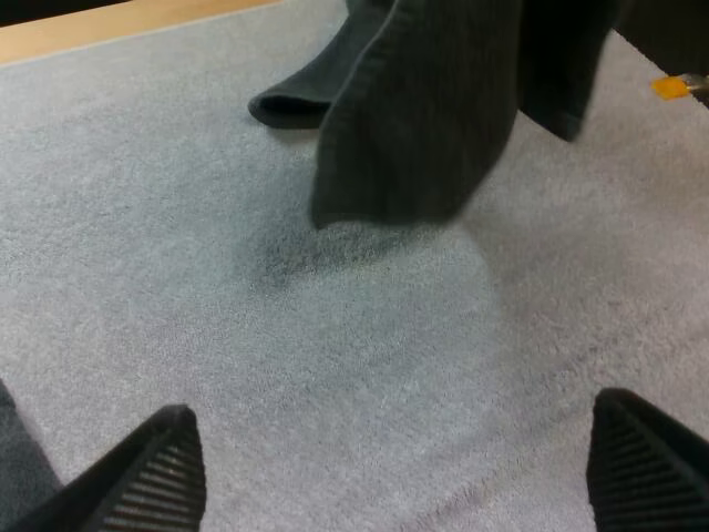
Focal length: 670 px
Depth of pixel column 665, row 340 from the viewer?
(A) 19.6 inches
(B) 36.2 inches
A
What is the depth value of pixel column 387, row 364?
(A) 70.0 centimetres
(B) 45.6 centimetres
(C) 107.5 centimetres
B
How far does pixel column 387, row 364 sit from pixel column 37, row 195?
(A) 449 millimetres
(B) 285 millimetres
B
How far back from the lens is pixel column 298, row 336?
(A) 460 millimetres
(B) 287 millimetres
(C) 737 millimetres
A
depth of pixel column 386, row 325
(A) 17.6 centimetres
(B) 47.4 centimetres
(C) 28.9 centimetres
B
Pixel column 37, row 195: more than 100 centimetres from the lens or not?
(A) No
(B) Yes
A
